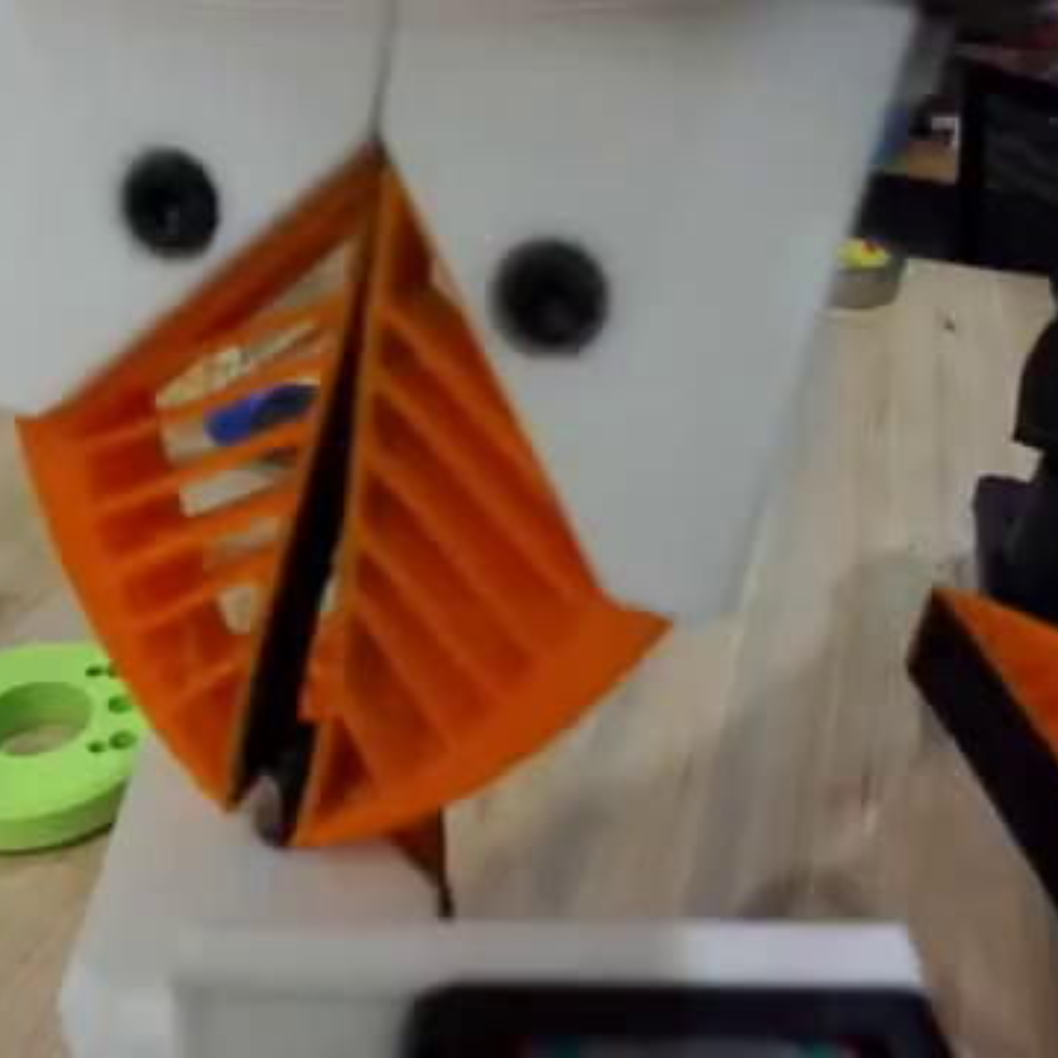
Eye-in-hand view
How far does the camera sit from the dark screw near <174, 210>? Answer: ~12.7 cm
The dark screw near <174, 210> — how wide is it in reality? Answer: ~1.1 cm
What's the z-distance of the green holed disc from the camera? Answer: ~38.0 cm
